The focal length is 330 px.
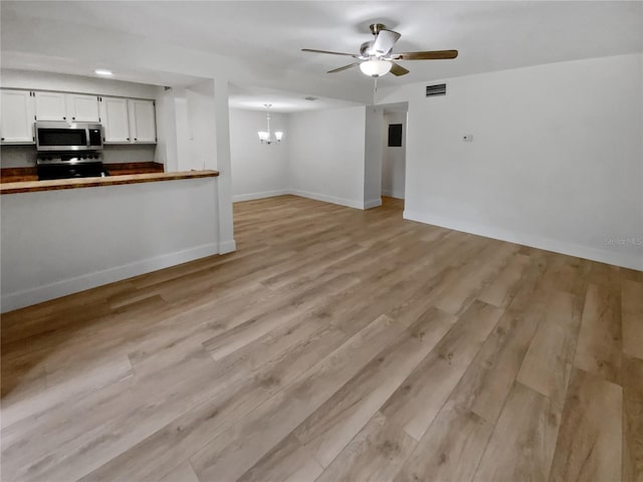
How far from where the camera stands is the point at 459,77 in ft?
17.0

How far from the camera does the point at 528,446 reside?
160cm

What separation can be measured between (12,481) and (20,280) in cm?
213

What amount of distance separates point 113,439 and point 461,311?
2631 millimetres

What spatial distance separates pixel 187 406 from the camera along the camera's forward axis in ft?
6.04

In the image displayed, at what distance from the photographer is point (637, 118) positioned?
3.82 meters

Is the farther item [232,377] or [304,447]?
[232,377]

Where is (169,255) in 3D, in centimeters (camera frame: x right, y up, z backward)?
(-182, -17, -392)

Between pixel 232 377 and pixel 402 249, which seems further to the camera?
pixel 402 249

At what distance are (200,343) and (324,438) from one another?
3.99 ft

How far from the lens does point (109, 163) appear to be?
20.7 feet

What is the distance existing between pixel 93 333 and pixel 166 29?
281 centimetres

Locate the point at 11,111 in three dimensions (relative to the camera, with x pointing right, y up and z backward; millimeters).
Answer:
(-4854, 2022, -5121)

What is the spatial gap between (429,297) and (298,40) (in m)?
2.98

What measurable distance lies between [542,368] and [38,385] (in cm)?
321

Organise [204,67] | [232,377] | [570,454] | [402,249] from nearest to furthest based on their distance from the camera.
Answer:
[570,454]
[232,377]
[204,67]
[402,249]

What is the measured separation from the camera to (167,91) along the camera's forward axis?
5355mm

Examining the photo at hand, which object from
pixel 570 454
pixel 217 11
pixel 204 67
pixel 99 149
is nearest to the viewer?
pixel 570 454

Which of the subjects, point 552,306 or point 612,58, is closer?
point 552,306

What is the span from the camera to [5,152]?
538 centimetres

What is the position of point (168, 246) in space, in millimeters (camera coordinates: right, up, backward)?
(-1830, -66, -3906)

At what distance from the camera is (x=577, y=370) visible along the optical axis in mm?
2170

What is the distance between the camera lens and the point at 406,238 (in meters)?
5.10
